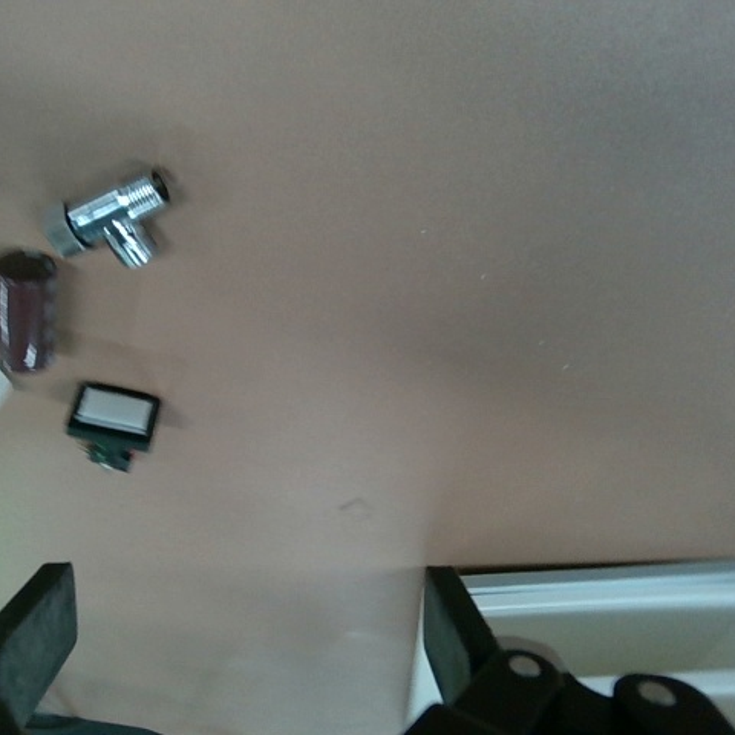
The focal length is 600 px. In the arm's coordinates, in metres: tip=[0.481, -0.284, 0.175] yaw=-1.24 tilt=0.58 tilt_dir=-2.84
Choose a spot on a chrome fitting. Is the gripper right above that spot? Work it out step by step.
Chrome fitting: pixel (118, 216)
Going straight down, the gripper lands at: (271, 277)
Offset right in the picture ≈ -0.066 m
Offset up in the picture ≈ 0.042 m
Picture right, in the arm's axes = (cos(yaw), sin(yaw)) = (cos(-1.24), sin(-1.24)) = (0.325, -0.946)
Picture up, in the arm's axes = (-sin(yaw), cos(yaw)) = (0.946, 0.325)
Move = offset right · picture right + offset up · picture up = -0.066 · (0.325, -0.946) + 0.042 · (0.946, 0.325) = (0.018, 0.076) m
Goal = tip + move = (0.481, -0.284) + (0.018, 0.076) = (0.499, -0.208) m
Distance to move = √(0.018² + 0.076²) = 0.078 m
Lined up (within 0.02 m)? 0.078 ≥ 0.02, so no
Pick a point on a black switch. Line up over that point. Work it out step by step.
Black switch: pixel (115, 415)
Going straight down, the gripper lands at: (271, 277)
Offset right in the picture ≈ -0.092 m
Offset up in the picture ≈ -0.080 m
Picture right, in the arm's axes = (cos(yaw), sin(yaw)) = (cos(-1.24), sin(-1.24)) = (0.325, -0.946)
Picture up, in the arm's axes = (-sin(yaw), cos(yaw)) = (0.946, 0.325)
Move = offset right · picture right + offset up · picture up = -0.092 · (0.325, -0.946) + (-0.080) · (0.946, 0.325) = (-0.106, 0.061) m
Goal = tip + move = (0.481, -0.284) + (-0.106, 0.061) = (0.375, -0.223) m
Distance to move = √((-0.106)² + 0.061²) = 0.122 m
Lined up already (within 0.02 m)? 0.122 ≥ 0.02, so no
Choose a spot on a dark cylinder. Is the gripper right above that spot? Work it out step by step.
Dark cylinder: pixel (26, 311)
Going straight down, the gripper lands at: (271, 277)
Offset right in the picture ≈ -0.120 m
Offset up in the picture ≈ -0.005 m
Picture right, in the arm's axes = (cos(yaw), sin(yaw)) = (cos(-1.24), sin(-1.24)) = (0.325, -0.946)
Picture up, in the arm's axes = (-sin(yaw), cos(yaw)) = (0.946, 0.325)
Move = offset right · picture right + offset up · picture up = -0.120 · (0.325, -0.946) + (-0.005) · (0.946, 0.325) = (-0.044, 0.112) m
Goal = tip + move = (0.481, -0.284) + (-0.044, 0.112) = (0.437, -0.172) m
Distance to move = √((-0.044)² + 0.112²) = 0.120 m
Lined up (within 0.02 m)? 0.120 ≥ 0.02, so no
